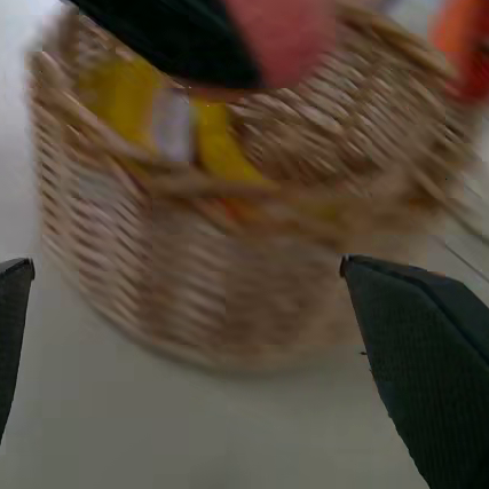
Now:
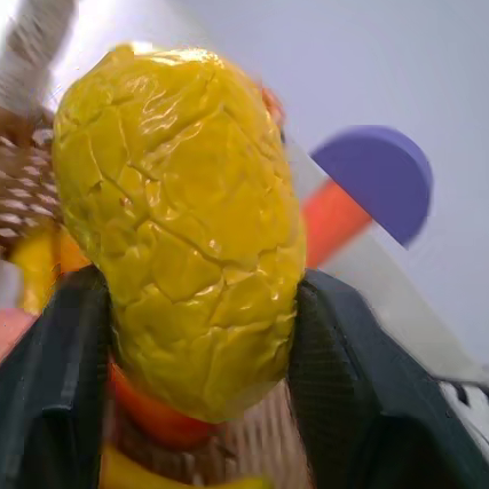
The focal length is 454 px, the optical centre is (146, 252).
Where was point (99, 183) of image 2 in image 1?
out of view
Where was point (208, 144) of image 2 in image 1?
out of view
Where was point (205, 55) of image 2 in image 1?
out of view
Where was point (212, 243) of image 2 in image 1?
out of view
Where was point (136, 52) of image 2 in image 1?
out of view
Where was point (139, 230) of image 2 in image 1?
out of view
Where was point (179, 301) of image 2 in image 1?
out of view
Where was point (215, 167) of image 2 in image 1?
out of view
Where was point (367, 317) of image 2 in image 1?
on the gripper
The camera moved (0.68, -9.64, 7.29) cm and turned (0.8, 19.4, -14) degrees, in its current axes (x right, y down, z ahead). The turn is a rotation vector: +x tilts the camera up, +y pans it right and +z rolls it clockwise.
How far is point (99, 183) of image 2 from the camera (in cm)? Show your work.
Match in image 1: out of view, so can't triangulate
Depth ~ 8.4 cm
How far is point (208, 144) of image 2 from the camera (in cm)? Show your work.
Match in image 1: out of view, so can't triangulate
Depth ~ 7.9 cm
